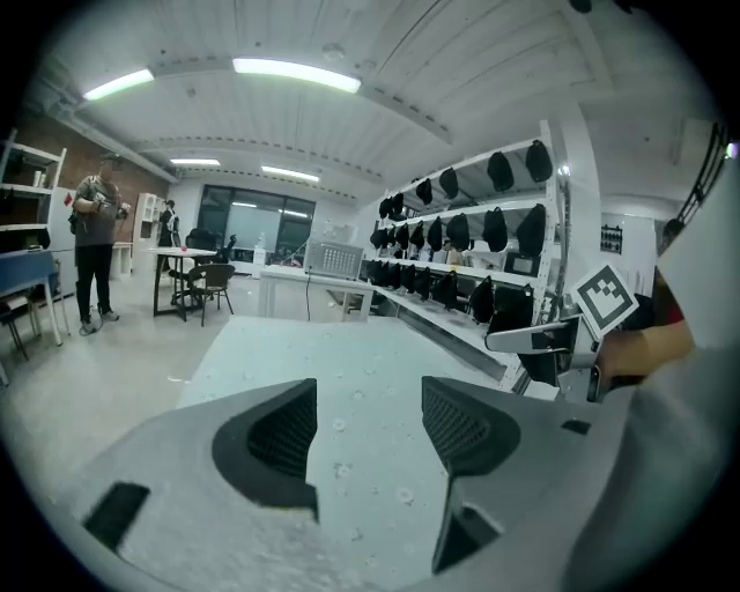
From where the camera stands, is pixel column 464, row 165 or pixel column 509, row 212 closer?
pixel column 509, row 212
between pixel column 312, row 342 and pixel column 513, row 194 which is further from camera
pixel column 513, row 194
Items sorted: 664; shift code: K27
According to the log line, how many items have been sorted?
664 items have been sorted.
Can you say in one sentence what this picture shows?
It shows an open, empty gripper over a light-coloured table in a large room with shelves of black items and people in the background.
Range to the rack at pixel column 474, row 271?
around 996 millimetres
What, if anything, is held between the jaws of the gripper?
Nothing
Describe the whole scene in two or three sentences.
A wide, round-edged view shows an open gripper above a pale tabletop in a bright indoor workspace. Shelves lined with rows of black items stand on the right, and a person in dark trousers stands on the left near some tables and chairs. Long ceiling lights shine overhead, and an arm and a black-and-white square marker can be seen at the right.
